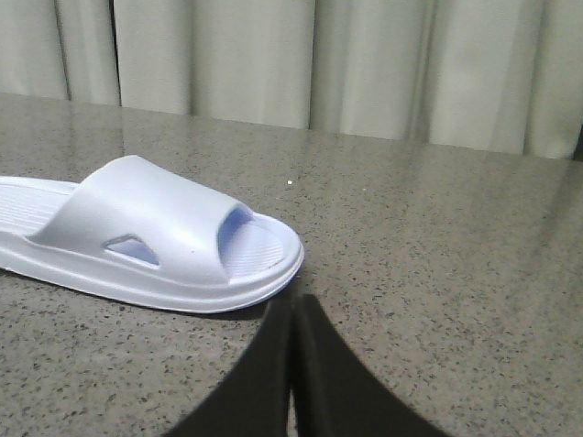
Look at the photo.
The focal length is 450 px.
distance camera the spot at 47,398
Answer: ~19.3 centimetres
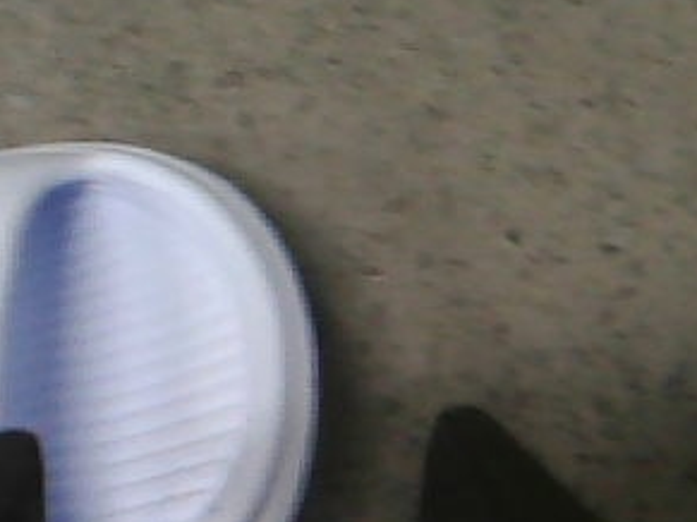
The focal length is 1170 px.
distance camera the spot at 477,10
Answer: ~24.0 centimetres
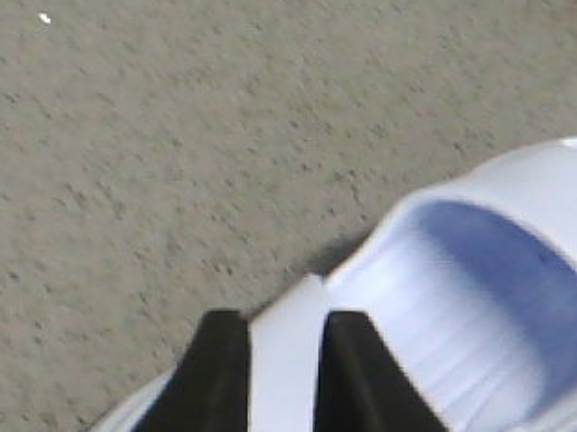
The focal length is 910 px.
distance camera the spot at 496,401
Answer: ~32.4 centimetres
